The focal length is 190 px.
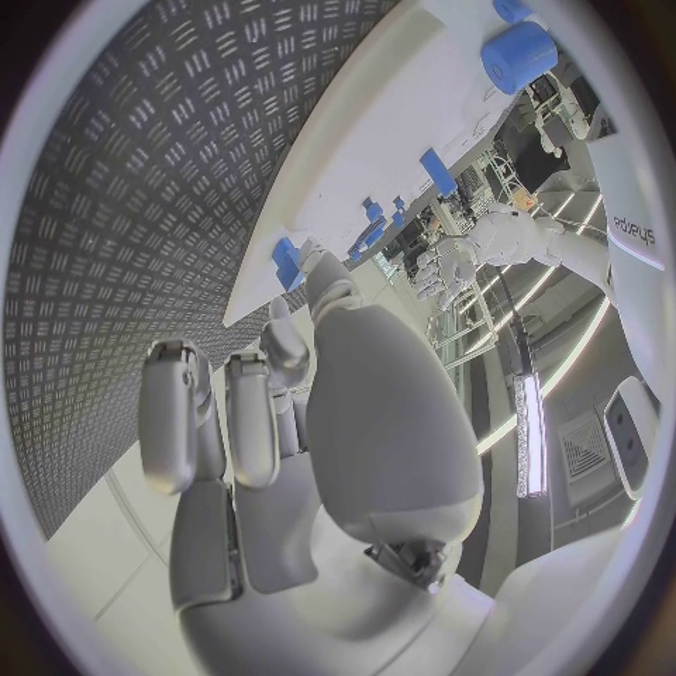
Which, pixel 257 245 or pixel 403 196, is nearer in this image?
pixel 257 245

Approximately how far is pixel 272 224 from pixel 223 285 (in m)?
0.054

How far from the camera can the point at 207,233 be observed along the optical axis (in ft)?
0.252

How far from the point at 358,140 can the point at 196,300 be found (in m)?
0.123

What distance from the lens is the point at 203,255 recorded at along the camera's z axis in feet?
0.281

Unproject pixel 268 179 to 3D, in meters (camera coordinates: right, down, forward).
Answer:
(-0.031, -0.063, 0.080)

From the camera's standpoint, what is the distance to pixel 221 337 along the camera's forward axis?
195 millimetres

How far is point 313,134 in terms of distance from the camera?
64 millimetres

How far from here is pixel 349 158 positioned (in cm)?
8.0

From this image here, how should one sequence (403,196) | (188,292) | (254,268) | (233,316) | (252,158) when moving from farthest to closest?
(403,196)
(233,316)
(254,268)
(188,292)
(252,158)

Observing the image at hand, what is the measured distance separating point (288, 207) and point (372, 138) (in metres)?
0.053

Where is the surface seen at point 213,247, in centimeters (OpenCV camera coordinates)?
(-6.4, -3.9, 8.8)

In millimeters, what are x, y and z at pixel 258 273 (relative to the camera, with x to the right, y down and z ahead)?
(-58, -40, 142)

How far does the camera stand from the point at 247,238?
0.106 m

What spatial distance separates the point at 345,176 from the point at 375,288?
4.697 ft

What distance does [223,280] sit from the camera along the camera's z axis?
120mm

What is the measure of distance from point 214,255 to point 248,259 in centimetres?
2.5

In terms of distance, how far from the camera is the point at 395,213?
12.88 inches

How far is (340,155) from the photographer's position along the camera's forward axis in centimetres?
7.3

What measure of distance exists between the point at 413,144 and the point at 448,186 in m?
0.052

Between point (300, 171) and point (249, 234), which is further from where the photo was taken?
point (249, 234)

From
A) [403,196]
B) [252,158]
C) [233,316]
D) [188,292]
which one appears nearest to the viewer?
[252,158]

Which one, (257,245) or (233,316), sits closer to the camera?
(257,245)
